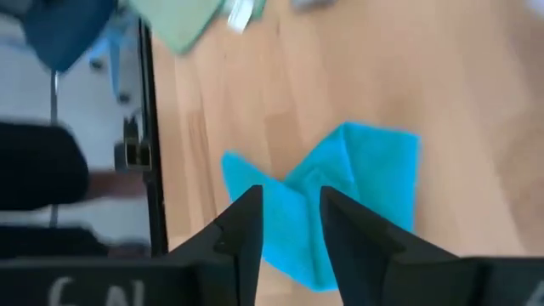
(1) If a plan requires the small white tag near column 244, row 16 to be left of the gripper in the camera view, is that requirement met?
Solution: Yes.
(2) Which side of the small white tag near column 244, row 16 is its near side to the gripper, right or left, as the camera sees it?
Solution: Right.
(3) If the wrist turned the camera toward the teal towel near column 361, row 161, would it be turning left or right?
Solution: Right.
